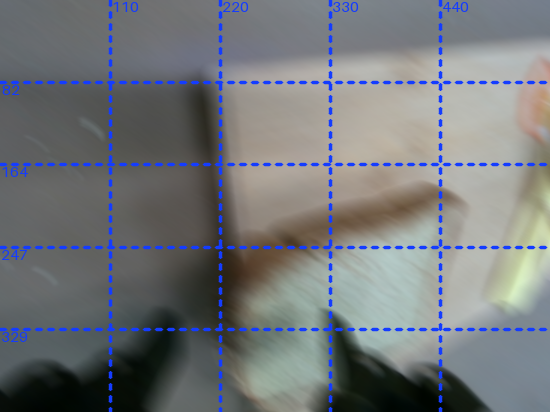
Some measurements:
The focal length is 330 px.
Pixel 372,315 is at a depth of nineteen centimetres.
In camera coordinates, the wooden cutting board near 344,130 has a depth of sixteen centimetres.
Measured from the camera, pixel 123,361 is eleven centimetres away.
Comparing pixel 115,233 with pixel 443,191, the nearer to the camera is pixel 115,233.
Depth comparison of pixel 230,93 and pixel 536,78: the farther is pixel 536,78.
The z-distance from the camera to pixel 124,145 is thirteen centimetres.
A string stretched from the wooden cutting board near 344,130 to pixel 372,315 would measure eleven centimetres.
